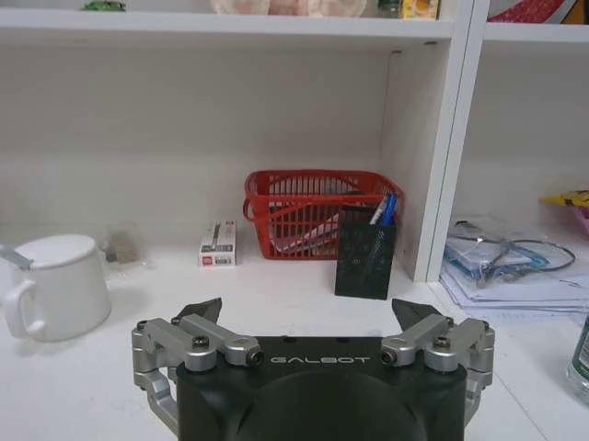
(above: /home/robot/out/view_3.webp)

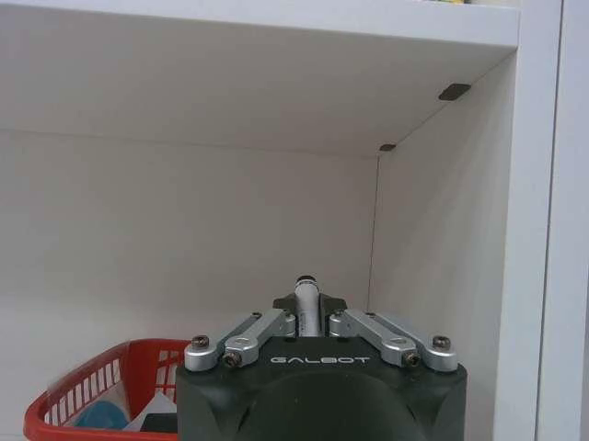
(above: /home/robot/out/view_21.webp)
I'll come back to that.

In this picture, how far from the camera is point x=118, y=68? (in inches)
Roughly 8.3 in.
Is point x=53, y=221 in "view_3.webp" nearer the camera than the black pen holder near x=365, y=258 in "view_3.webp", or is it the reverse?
The black pen holder near x=365, y=258 in "view_3.webp".
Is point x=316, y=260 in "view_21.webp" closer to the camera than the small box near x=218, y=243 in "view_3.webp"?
Yep.
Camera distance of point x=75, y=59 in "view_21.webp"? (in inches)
Roughly 7.9 in.
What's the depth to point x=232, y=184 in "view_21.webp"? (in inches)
Roughly 15.3 in.
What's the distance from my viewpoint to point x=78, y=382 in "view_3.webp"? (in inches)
Roughly 13.6 in.
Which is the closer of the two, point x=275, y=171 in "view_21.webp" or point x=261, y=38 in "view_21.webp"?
Point x=261, y=38 in "view_21.webp".
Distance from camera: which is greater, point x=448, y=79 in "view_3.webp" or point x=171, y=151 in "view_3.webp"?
Point x=171, y=151 in "view_3.webp".
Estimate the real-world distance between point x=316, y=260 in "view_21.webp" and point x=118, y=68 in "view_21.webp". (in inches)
Roughly 10.1 in.
